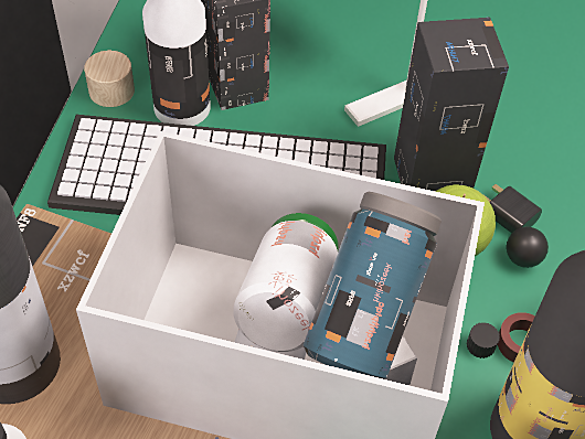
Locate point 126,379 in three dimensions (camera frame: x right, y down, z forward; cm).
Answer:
(-14.6, 14.1, 84.2)

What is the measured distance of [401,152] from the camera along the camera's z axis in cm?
105.6

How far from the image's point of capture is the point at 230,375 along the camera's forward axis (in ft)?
2.573

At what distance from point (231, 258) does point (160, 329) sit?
25.3cm

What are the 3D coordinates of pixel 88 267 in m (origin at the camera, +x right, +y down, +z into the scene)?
(-0.211, 0.050, 0.993)

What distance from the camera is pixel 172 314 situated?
37.71 inches

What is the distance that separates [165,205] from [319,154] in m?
0.215

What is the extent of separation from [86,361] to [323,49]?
50.5 centimetres

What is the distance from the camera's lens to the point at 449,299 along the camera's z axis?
3.116 ft

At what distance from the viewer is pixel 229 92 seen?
1.113 meters

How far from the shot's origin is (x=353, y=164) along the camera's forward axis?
106.7cm

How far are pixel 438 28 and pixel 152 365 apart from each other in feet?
1.382

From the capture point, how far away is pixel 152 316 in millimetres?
956

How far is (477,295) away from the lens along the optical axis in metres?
0.987

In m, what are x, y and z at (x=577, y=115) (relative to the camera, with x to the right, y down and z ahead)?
(0.341, -0.125, 1.147)

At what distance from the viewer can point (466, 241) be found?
0.883 metres

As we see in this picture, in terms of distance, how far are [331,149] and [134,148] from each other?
22.1cm
